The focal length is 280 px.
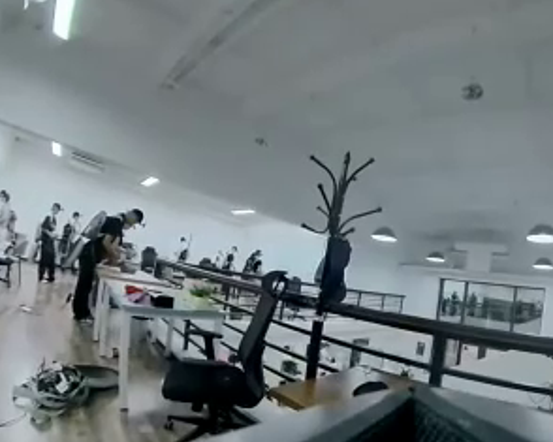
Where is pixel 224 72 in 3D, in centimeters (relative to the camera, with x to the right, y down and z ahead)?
(-82.8, -205.4, 407.3)

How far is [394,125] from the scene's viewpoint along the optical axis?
4.004 meters

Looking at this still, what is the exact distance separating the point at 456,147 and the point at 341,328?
5.051 meters

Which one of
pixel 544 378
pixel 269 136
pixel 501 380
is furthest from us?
pixel 269 136

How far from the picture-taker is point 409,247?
18.409 ft

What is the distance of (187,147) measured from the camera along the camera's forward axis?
15.658 ft

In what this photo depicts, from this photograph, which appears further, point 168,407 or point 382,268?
point 382,268

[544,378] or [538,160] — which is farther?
[538,160]

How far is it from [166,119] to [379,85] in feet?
10.314

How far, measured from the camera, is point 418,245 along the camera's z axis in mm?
5530

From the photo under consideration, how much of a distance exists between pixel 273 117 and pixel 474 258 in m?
4.573

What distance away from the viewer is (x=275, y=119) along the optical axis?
4982 mm

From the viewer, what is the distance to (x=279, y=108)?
15.192 ft

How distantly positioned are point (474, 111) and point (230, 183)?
4016mm

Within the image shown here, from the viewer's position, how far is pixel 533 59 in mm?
1849

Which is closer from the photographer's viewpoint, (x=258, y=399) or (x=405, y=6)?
(x=258, y=399)

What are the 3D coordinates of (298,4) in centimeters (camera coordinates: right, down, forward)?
(3.8, -214.8, 260.8)

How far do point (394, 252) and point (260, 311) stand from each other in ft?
15.410

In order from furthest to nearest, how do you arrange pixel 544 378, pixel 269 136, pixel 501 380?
pixel 269 136, pixel 544 378, pixel 501 380

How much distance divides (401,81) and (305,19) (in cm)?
132.9

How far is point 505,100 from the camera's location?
8.314ft

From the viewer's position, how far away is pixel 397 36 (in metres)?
2.509

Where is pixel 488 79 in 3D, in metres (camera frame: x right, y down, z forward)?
(2.171, -1.699, 2.411)
